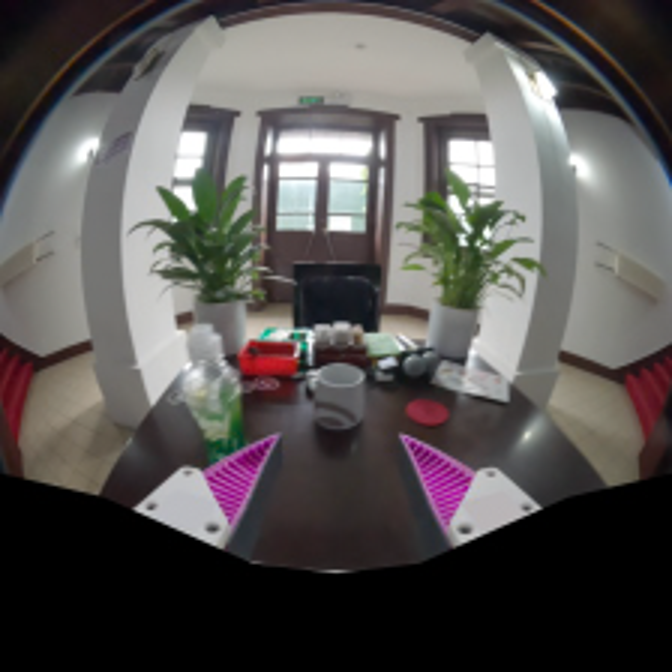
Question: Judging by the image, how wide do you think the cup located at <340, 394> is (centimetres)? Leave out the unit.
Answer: 8.9

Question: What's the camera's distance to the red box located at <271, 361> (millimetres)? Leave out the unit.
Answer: 593

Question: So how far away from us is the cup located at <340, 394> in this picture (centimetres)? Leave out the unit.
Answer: 42.6

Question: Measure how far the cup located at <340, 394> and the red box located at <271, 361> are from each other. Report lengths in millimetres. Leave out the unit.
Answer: 233

